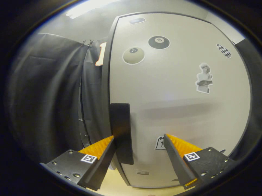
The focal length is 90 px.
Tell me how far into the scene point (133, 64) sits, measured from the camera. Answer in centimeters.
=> 15.1 cm
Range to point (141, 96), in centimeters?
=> 14.4 cm
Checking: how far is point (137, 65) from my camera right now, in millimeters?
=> 149 mm
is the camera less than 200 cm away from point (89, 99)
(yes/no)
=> yes
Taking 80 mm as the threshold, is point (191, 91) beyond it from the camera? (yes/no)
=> yes
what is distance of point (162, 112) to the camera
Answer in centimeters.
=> 13.4 cm
